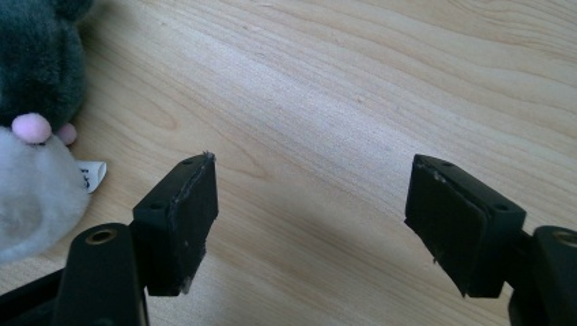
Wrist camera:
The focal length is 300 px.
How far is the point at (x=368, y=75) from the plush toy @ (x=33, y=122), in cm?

That's roughly 14.0 cm.

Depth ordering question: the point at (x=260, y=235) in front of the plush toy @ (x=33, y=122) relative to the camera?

No.

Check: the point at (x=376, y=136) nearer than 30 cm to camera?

Yes.

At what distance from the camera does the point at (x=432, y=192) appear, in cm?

Somewhere near 8.4 cm.

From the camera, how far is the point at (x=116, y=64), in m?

About 0.139 m from the camera.

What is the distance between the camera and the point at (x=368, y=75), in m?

0.151 m from the camera.

